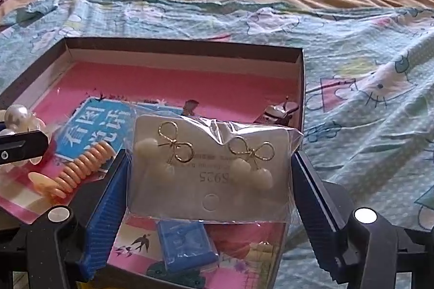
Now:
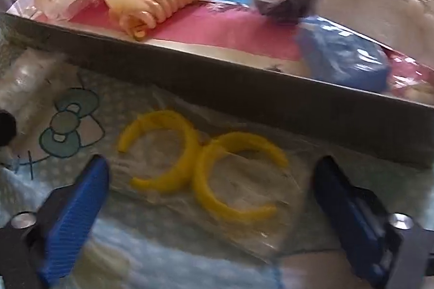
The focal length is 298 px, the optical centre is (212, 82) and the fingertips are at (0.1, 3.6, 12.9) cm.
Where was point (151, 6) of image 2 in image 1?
[60, 183]
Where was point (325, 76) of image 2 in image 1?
[165, 257]
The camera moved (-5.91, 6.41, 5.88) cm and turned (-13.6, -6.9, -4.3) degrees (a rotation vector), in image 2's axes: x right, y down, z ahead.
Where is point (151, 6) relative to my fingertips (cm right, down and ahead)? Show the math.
Match in image 1: (60, 183)
Lens distortion: too large to triangulate
Depth ≈ 16.7 cm
Right of the camera ≈ -3.5 cm
Down from the camera ≈ -4.4 cm
From the fingertips = (right, down, depth) − fingertips = (-3.5, -4.4, 16.7) − (0.1, 3.6, 12.9) = (-3.6, -8.0, 3.8) cm
If I closed now, would that point be between the fingertips? no
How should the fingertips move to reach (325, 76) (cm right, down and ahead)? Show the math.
Match in image 1: (165, 257)
Lens distortion: too large to triangulate
Depth ≈ 11.4 cm
Right of the camera ≈ 4.6 cm
Down from the camera ≈ -0.2 cm
From the fingertips = (right, down, depth) − fingertips = (4.6, -0.2, 11.4) − (0.1, 3.6, 12.9) = (4.5, -3.8, -1.5) cm
If I closed now, would that point be between the fingertips? no
